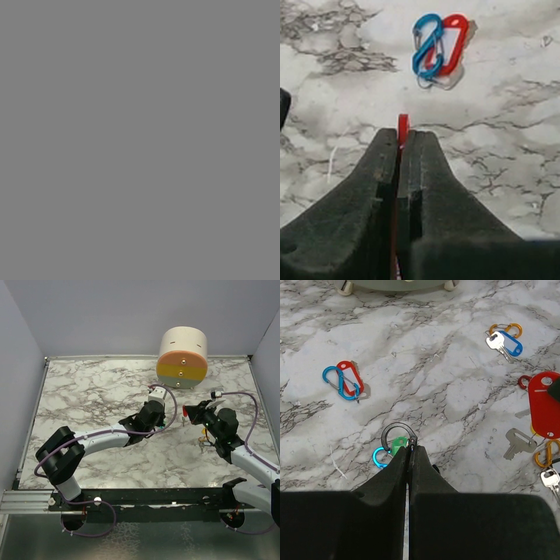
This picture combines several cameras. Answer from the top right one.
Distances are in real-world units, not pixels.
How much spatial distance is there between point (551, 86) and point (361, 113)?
127 millimetres

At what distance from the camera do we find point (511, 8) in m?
0.356

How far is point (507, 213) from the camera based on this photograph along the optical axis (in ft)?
0.999

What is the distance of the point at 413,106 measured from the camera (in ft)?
1.170

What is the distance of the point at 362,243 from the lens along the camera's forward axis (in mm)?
77

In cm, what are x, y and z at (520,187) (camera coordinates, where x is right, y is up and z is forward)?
(5.5, -2.6, 30.7)

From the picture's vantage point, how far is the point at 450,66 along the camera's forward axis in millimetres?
353

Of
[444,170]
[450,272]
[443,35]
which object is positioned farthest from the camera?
[443,35]

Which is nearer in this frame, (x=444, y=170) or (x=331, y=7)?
(x=444, y=170)

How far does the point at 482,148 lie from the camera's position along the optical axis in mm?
326

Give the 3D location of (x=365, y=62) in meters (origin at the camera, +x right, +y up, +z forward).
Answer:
(-0.039, 0.056, 0.388)

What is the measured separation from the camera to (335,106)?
1.256ft

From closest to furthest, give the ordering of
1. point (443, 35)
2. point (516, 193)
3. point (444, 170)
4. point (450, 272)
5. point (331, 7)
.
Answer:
point (450, 272)
point (444, 170)
point (516, 193)
point (443, 35)
point (331, 7)

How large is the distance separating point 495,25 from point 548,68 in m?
0.051

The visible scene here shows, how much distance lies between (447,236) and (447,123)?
0.867ft

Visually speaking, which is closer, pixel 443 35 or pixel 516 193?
pixel 516 193

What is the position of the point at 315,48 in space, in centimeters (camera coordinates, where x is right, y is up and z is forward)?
(-7.9, 7.0, 41.3)

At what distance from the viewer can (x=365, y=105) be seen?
373mm

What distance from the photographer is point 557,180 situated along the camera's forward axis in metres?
0.300

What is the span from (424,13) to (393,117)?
8.2cm

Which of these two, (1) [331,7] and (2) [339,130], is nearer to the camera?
(2) [339,130]

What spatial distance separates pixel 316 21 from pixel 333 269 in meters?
0.403

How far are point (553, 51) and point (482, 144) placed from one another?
0.073m
